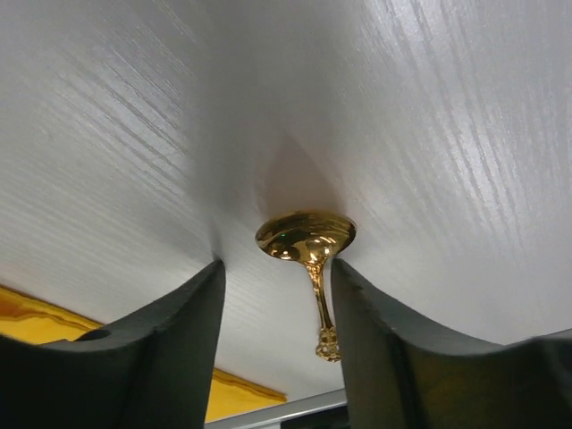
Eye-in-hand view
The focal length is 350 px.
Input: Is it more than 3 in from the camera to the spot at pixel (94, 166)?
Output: Yes
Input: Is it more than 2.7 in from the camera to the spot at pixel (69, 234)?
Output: Yes
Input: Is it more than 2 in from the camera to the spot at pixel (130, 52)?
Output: Yes
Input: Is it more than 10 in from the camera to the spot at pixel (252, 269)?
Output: No
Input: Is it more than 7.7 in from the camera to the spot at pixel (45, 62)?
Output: No
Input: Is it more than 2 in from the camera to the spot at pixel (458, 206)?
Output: Yes
